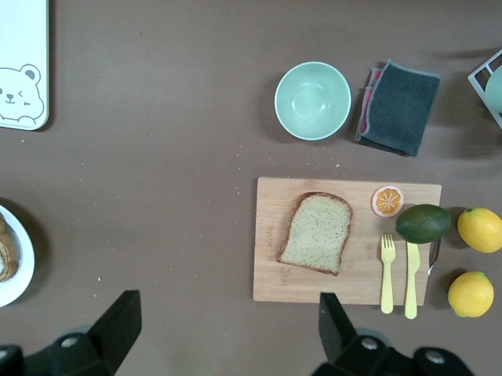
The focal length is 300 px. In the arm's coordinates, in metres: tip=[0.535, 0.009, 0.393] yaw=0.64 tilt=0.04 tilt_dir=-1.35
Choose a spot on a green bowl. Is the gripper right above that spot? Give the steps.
Green bowl: at (312, 93)
Spot straight below the gripper: (248, 189)
Offset right in the picture ≈ 0.110 m
Offset up in the picture ≈ 0.164 m
Picture right, in the arm's axes = (cos(yaw), sin(yaw)) = (cos(0.64), sin(0.64)) = (0.802, 0.597)
Picture up, in the arm's axes = (-sin(yaw), cos(yaw)) = (-0.597, 0.802)
Move = offset right · picture right + offset up · picture up = 0.110 · (0.802, 0.597) + 0.164 · (-0.597, 0.802) = (-0.010, 0.197) m
Target = tip + move = (0.535, 0.009) + (-0.010, 0.197) = (0.525, 0.206) m
Distance to move = √((-0.010)² + 0.197²) = 0.197 m
Lined up (within 0.02 m)? 0.197 ≥ 0.02, so no
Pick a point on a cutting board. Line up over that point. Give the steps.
Cutting board: at (279, 282)
Spot straight below the gripper: (248, 189)
Offset right in the picture ≈ 0.056 m
Offset up in the picture ≈ -0.178 m
Picture right, in the arm's axes = (cos(yaw), sin(yaw)) = (cos(0.64), sin(0.64)) = (0.802, 0.597)
Picture up, in the arm's axes = (-sin(yaw), cos(yaw)) = (-0.597, 0.802)
Move = offset right · picture right + offset up · picture up = 0.056 · (0.802, 0.597) + (-0.178) · (-0.597, 0.802) = (0.151, -0.109) m
Target = tip + move = (0.535, 0.009) + (0.151, -0.109) = (0.686, -0.100) m
Distance to move = √(0.151² + (-0.109)²) = 0.186 m
Lined up already (within 0.02 m)? 0.186 ≥ 0.02, so no
